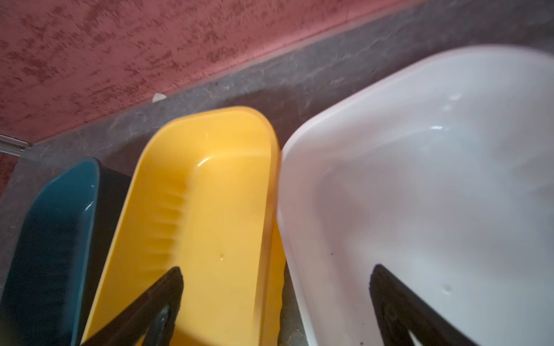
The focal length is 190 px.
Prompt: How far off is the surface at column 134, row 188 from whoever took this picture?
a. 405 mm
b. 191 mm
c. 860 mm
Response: b

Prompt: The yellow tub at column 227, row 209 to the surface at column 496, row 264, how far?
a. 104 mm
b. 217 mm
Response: b

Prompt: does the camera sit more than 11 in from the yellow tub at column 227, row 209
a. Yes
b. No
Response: b

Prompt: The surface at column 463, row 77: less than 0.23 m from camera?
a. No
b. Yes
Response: b

